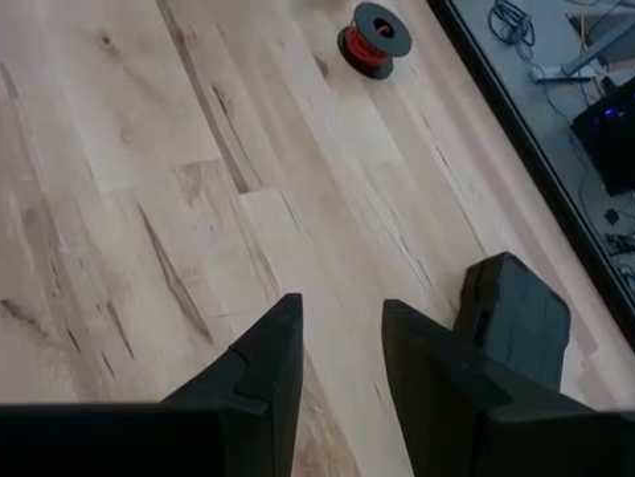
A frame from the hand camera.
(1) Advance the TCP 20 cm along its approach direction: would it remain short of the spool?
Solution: yes
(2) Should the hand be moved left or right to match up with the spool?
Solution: right
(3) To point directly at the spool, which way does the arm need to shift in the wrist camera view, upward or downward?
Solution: up
